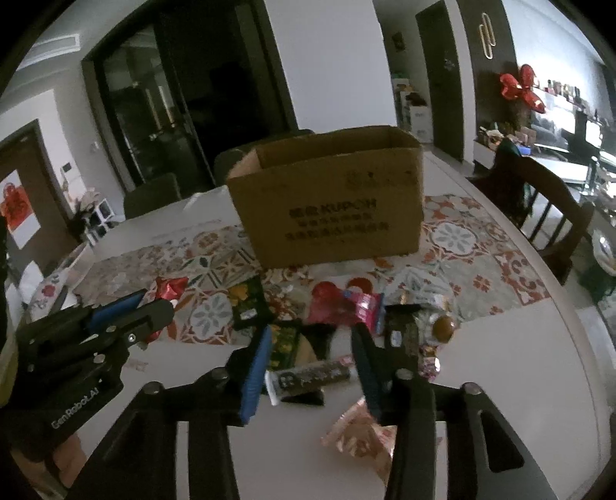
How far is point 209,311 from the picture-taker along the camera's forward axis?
31.5 centimetres

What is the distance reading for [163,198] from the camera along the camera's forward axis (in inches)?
31.41

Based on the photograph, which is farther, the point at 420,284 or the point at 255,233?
the point at 255,233

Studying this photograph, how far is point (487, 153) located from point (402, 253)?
7.339ft

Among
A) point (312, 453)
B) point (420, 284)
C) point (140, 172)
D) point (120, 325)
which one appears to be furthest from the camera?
point (140, 172)

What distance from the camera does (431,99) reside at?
7.922ft

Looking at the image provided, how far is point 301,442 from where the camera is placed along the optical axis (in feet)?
0.55

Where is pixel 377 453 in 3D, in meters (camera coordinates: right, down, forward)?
(0.047, 0.135, 0.125)

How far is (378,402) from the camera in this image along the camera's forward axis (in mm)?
64

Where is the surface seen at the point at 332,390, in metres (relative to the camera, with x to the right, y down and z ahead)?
(0.019, 0.119, 0.202)

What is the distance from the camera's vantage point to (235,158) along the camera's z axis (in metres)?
0.72

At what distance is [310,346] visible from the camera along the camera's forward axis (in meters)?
0.23

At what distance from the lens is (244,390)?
7.4 centimetres

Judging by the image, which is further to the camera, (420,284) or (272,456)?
(420,284)

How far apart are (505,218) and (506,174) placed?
0.958 ft

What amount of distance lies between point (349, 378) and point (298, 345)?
65 millimetres

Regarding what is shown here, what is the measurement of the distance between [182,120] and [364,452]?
74.87 inches
